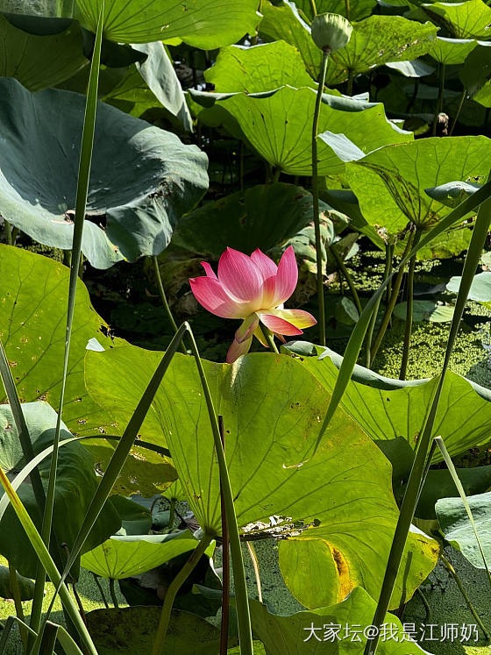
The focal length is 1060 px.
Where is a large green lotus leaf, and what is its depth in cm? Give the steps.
Position in the image: (265, 451)
Edges: (88, 353), (433, 556)
Span in the image = sqrt((433 - 88)**2 + (556 - 353)**2) = 400 px
True span ~ 53.4 cm
Distance from the camera = focal length * true span / span in the image = 1060 * 53.4 / 400 = 141.5 cm
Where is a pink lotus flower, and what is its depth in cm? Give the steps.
Position in the image: (252, 296)
Edges: (201, 262), (309, 326)
Span in the image = sqrt((309 - 201)**2 + (326 - 262)**2) = 126 px
True span ~ 17.2 cm
Distance from the camera = focal length * true span / span in the image = 1060 * 17.2 / 126 = 144.7 cm
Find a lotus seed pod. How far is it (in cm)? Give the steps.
Position in the image: (330, 32)
Edges: (311, 27), (351, 35)
Span in the image = sqrt((351 - 311)**2 + (35 - 27)**2) = 41 px
True span ~ 8.3 cm
Distance from the camera = focal length * true span / span in the image = 1060 * 8.3 / 41 = 214.6 cm
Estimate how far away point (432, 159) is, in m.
2.112
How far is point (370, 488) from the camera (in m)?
1.433
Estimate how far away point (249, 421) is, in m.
1.406
